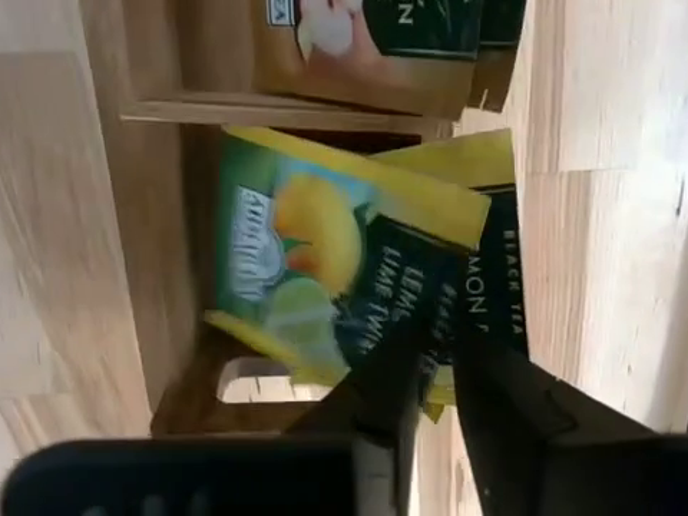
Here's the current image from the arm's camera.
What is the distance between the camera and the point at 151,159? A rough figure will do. 15 cm
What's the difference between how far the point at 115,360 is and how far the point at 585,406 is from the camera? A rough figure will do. 12 cm
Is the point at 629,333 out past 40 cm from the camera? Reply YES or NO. NO
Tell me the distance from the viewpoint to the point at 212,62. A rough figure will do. 14 cm
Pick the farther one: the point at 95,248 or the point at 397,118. The point at 95,248
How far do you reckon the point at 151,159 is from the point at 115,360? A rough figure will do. 8 cm
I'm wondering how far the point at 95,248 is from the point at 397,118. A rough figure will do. 12 cm
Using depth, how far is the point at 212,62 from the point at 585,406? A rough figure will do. 13 cm
